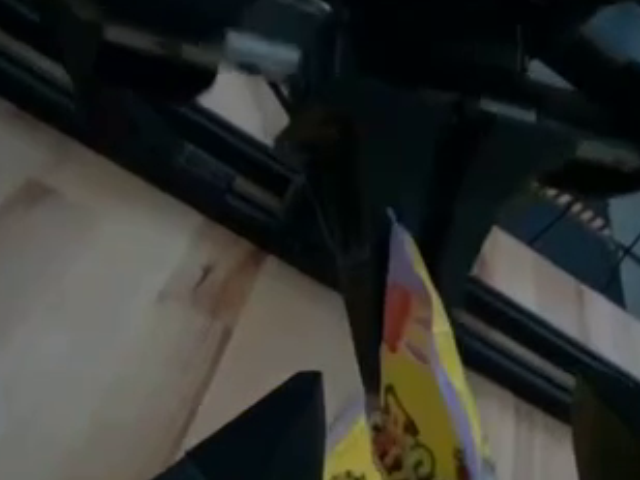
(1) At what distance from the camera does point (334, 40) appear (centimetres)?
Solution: Roughly 17.0 cm from the viewpoint.
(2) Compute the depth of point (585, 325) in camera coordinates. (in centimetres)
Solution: Looks like 57.6 cm.
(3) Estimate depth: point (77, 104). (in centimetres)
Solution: The camera is 41.6 cm from point (77, 104).
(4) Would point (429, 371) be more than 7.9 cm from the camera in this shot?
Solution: yep
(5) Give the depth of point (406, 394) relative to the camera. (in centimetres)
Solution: Approximately 14.2 cm.
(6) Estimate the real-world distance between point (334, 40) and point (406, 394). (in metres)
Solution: Straight line: 0.088 m.
